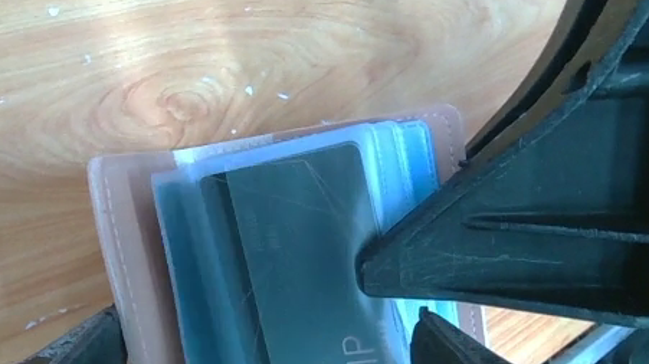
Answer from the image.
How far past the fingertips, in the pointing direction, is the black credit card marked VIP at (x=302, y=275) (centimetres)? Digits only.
3.7
